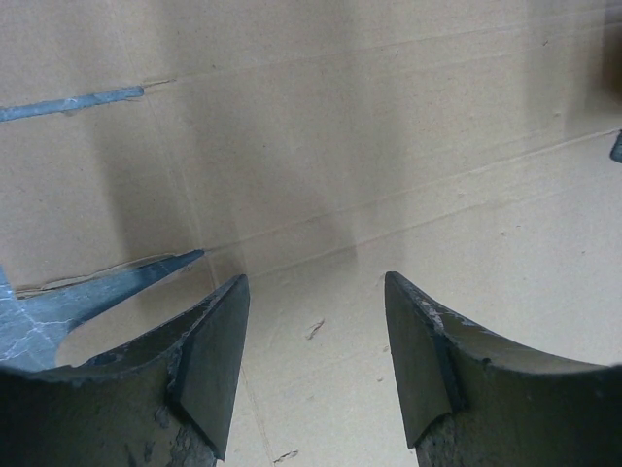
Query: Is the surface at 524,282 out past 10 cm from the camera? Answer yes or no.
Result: Yes
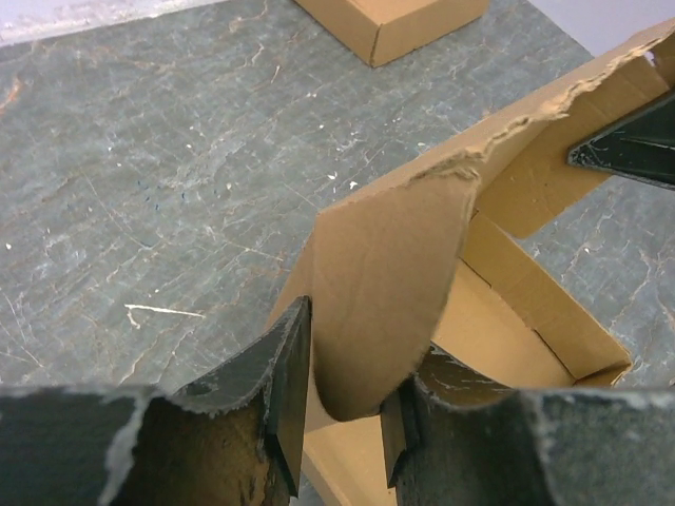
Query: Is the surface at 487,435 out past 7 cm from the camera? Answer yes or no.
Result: No
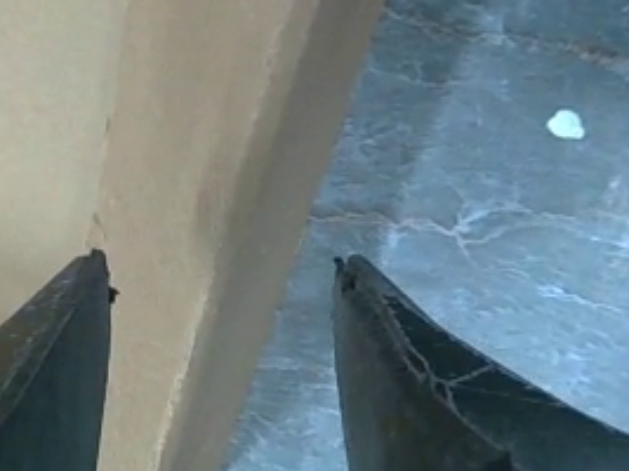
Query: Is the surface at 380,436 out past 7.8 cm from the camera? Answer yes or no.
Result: Yes
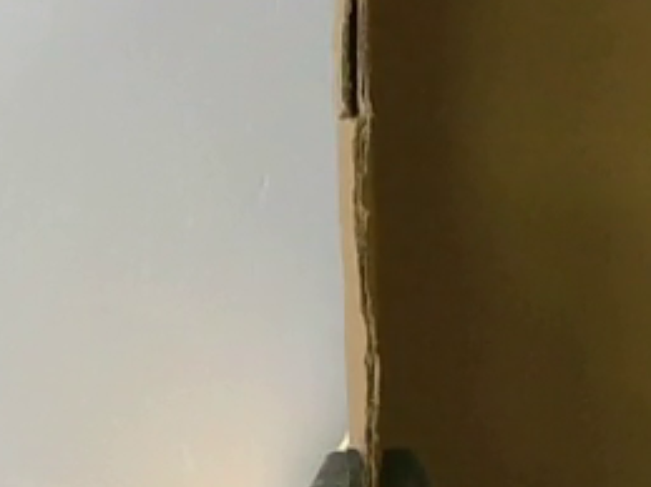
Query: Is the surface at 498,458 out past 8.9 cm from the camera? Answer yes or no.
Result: Yes
